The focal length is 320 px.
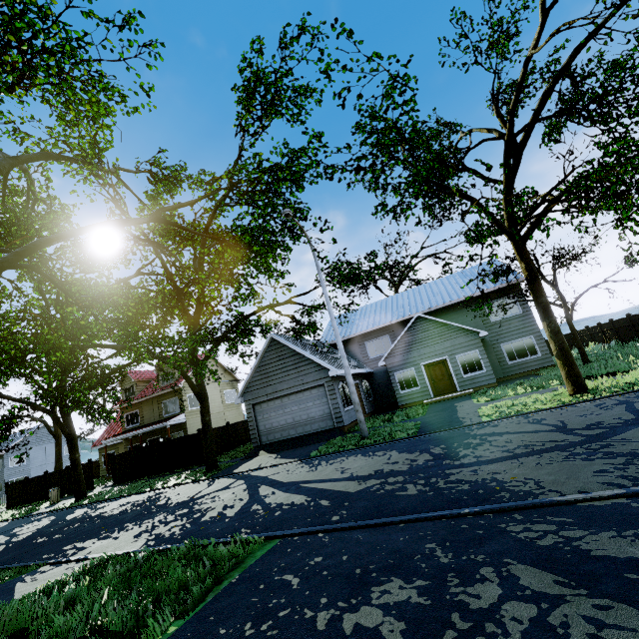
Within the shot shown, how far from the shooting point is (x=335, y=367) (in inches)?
706

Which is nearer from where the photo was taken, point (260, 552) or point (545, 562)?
point (545, 562)

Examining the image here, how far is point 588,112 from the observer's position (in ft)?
34.4

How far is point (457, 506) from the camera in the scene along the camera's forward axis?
16.4 ft

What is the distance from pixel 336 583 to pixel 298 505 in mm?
3806

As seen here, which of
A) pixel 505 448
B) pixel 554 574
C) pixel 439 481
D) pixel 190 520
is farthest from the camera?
pixel 190 520

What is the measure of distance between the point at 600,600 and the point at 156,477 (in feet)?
77.4

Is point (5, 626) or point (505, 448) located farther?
point (505, 448)

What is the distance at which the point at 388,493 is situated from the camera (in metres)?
6.34

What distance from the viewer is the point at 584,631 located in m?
2.20

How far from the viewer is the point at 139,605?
13.4 ft

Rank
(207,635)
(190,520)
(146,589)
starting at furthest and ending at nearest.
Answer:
(190,520) → (146,589) → (207,635)

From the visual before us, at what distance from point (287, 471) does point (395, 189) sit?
40.7 feet

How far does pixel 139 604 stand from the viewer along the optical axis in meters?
4.09

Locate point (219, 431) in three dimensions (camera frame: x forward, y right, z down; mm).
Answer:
(22609, -7101, 7949)

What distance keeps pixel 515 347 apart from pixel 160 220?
72.5ft

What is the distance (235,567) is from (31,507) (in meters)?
26.8

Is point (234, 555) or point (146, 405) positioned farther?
point (146, 405)

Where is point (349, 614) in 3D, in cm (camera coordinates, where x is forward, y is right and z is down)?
(301, 29, 278)

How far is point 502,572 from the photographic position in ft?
10.0

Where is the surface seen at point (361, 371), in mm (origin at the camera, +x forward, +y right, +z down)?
(21922, 2911, 3597)

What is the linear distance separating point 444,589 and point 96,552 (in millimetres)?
8795

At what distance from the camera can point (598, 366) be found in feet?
47.8
